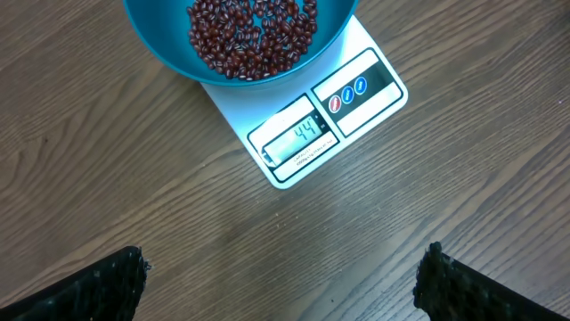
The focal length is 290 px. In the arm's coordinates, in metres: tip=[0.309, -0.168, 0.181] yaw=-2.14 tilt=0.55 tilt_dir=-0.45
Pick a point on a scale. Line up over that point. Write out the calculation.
Scale: at (299, 116)
Where the gripper would land: (298, 212)
Offset right in the picture: about 0.001 m
Offset up in the picture: about 0.090 m
Picture right, in the arm's axes = (cos(yaw), sin(yaw)) = (cos(-2.14), sin(-2.14)) = (-0.539, -0.842)
Picture up, in the arm's axes = (-sin(yaw), cos(yaw)) = (0.842, -0.539)
Move = offset right * picture right + offset up * picture up = 0.001 * (-0.539, -0.842) + 0.090 * (0.842, -0.539) = (0.075, -0.049) m
Target = tip + move = (0.309, -0.168) + (0.075, -0.049) = (0.384, -0.217) m
Length of the move = sqrt(0.075^2 + (-0.049)^2) = 0.090 m
Lined up already (within 0.02 m)? 0.090 >= 0.02, so no
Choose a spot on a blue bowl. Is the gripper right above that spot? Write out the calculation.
Blue bowl: at (158, 18)
Where the gripper would land: (298, 212)
Offset right in the picture: about -0.108 m
Offset up in the picture: about 0.155 m
Picture right, in the arm's axes = (cos(yaw), sin(yaw)) = (cos(-2.14), sin(-2.14)) = (-0.539, -0.842)
Picture up, in the arm's axes = (-sin(yaw), cos(yaw)) = (0.842, -0.539)
Move = offset right * picture right + offset up * picture up = -0.108 * (-0.539, -0.842) + 0.155 * (0.842, -0.539) = (0.189, 0.007) m
Target = tip + move = (0.309, -0.168) + (0.189, 0.007) = (0.498, -0.161) m
Length of the move = sqrt(0.189^2 + 0.007^2) = 0.189 m
Lined up (within 0.02 m)? 0.189 >= 0.02, so no
